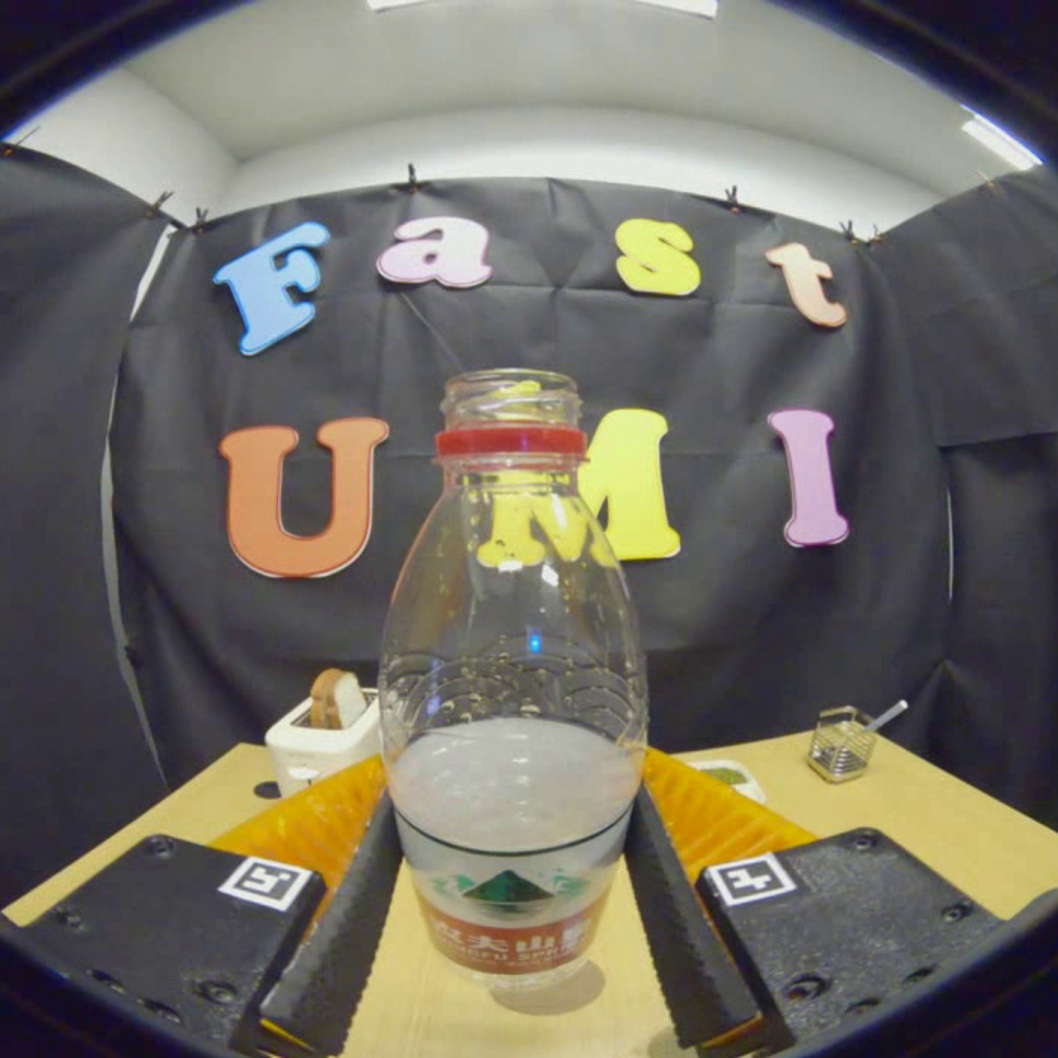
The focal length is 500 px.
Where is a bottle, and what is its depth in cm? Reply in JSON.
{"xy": [511, 647], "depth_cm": 9.3}
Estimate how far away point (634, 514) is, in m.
0.777
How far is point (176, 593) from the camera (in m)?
0.736
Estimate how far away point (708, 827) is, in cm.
9.1
